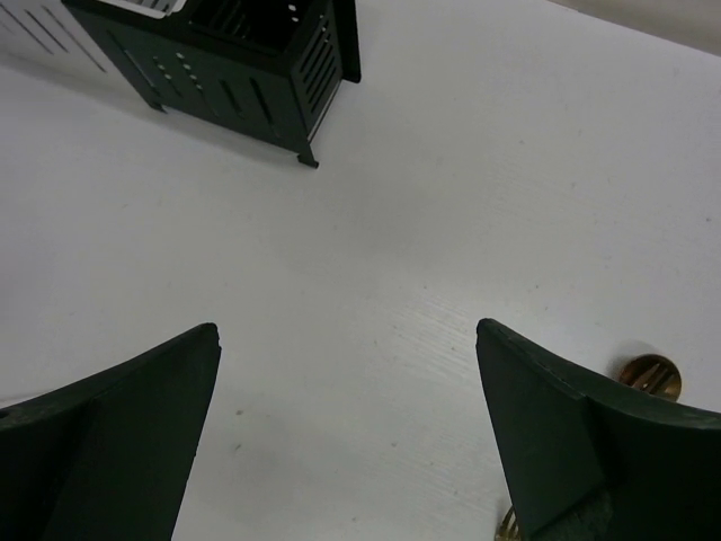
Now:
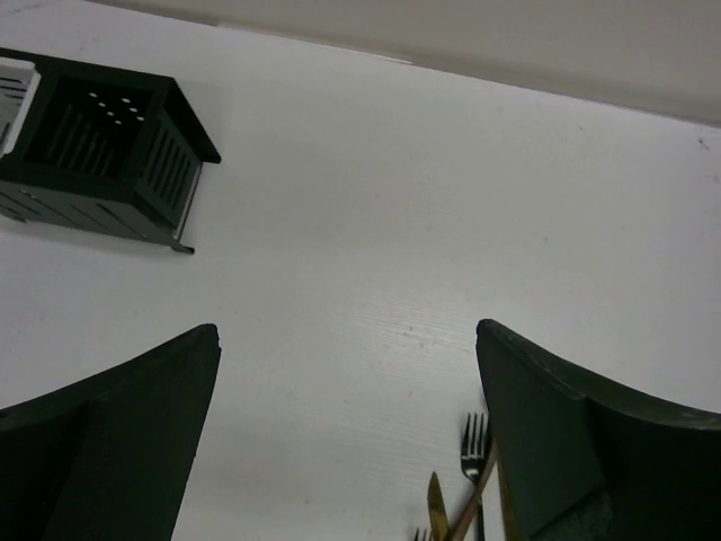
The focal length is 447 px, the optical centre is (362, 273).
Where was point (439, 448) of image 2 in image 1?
hidden
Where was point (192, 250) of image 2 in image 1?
[316, 164]
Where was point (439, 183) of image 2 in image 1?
[591, 138]
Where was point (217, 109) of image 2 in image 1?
[364, 31]
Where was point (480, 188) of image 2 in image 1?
[637, 151]
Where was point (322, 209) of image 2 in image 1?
[458, 145]
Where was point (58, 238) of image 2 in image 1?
[188, 131]
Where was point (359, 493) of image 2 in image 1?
[452, 447]
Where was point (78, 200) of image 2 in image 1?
[232, 71]
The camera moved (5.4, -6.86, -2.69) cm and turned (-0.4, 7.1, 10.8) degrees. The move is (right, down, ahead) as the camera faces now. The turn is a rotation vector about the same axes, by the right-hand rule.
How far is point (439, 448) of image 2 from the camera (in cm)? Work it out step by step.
Same point in image 1: hidden, so can't triangulate
Depth ≈ 39.8 cm
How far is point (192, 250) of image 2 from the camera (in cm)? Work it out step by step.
Same point in image 1: (316, 164)
Lens distortion: small
Corrected for the turn = (316, 164) rotated by (0.4, -7.1, -10.8) degrees = (239, 174)
Disparity in y = 174 − 250 = -76 px
Pixels from centre = 174 − 273 = -99 px
Depth = (focal length × move down − pixels from centre × move ahead) ÷ disparity = (447 × (-6.86) − (-99) × (-2.69)) ÷ (-76) = (-3066.42 − 266.31) ÷ (-76) = -3332.73 ÷ (-76) = 43.9 cm
